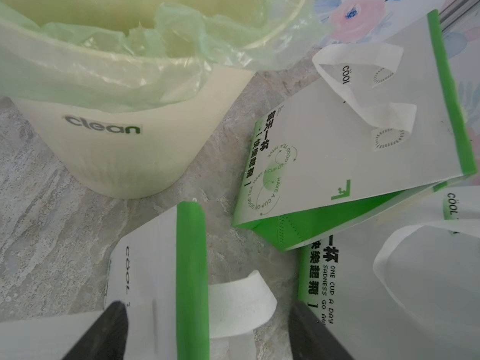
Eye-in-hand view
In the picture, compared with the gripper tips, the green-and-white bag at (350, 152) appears higher.
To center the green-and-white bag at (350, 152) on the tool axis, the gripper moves 0.146 m right and 0.020 m down.
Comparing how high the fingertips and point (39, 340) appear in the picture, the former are higher.
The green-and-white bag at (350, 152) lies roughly 0.233 m from the fingertips.
